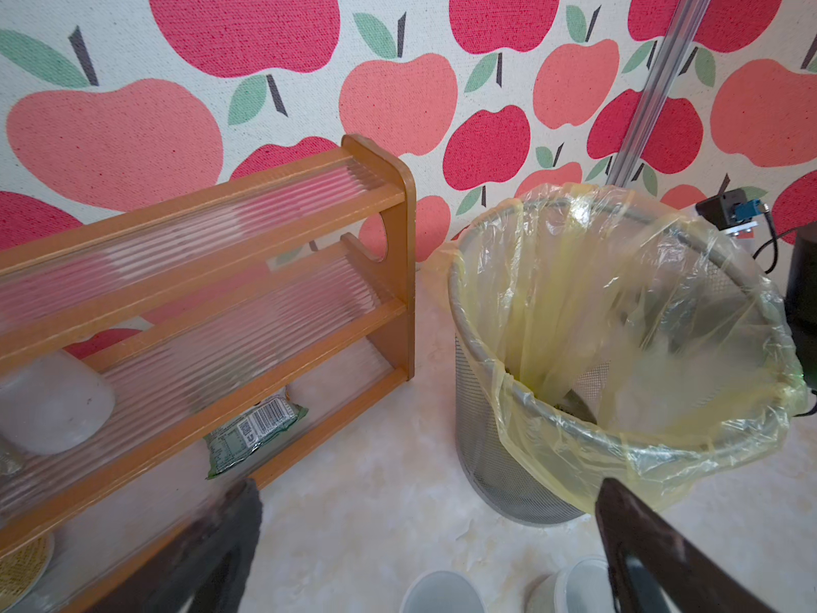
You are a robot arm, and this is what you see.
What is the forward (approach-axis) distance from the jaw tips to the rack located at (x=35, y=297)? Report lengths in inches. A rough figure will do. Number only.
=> 5
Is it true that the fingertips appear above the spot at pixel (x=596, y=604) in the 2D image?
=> yes
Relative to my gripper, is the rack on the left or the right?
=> left
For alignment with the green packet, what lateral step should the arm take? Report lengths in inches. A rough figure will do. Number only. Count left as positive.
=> 9
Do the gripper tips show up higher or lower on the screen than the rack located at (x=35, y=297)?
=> lower
